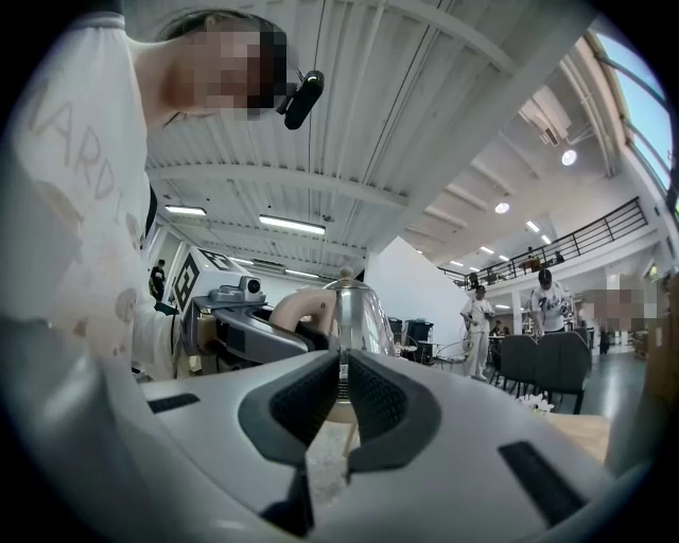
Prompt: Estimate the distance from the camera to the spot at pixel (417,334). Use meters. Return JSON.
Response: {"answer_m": 3.42}

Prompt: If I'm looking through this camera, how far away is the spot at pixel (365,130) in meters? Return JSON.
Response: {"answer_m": 1.35}

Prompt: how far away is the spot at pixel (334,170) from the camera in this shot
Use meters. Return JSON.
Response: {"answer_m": 1.92}

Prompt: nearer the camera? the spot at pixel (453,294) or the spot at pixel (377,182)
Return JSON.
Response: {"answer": "spot at pixel (377,182)"}

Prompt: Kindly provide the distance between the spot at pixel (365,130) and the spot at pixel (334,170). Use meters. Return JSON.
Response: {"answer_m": 0.68}

